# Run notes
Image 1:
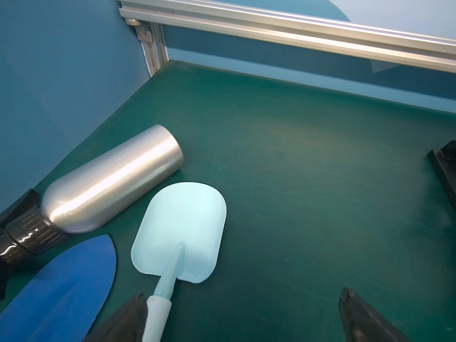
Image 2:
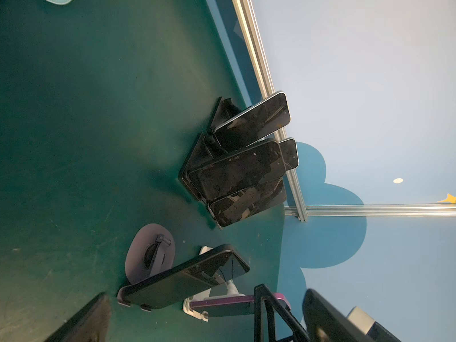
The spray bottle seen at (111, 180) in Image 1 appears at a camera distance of 17.7 cm.
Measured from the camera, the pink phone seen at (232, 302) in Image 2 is 26.9 cm away.
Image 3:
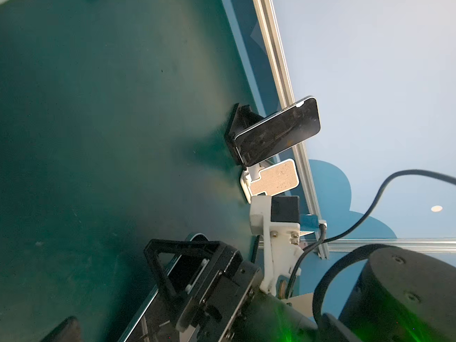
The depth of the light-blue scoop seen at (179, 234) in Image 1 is 17.1 cm.
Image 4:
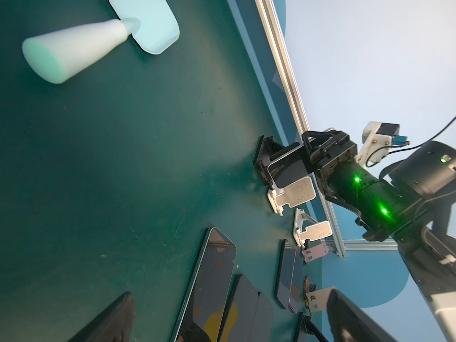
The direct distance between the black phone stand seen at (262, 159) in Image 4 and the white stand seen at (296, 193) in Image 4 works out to 10.9 cm.
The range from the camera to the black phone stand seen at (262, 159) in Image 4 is 42.3 cm.
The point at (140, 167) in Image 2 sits 24.5 cm from the camera.
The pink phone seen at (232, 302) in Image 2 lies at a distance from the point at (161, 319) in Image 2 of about 10.4 cm.
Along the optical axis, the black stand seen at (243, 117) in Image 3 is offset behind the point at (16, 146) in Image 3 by 34.4 cm.
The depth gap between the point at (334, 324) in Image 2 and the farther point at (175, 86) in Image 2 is 25.0 cm.
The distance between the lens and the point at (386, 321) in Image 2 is 65.5 cm.
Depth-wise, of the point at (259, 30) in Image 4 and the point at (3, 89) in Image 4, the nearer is the point at (3, 89) in Image 4.
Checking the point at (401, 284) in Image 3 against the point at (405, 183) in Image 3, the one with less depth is the point at (401, 284) in Image 3.
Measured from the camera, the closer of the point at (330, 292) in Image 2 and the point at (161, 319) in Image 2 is the point at (161, 319) in Image 2.
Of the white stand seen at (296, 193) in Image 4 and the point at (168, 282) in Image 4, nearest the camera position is the point at (168, 282) in Image 4.
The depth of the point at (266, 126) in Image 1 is 28.9 cm.
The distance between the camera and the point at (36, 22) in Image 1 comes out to 25.3 cm.
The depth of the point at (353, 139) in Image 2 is 67.2 cm.
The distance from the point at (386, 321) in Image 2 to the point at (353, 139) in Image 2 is 56.7 cm.
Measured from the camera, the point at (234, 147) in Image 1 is 25.7 cm away.
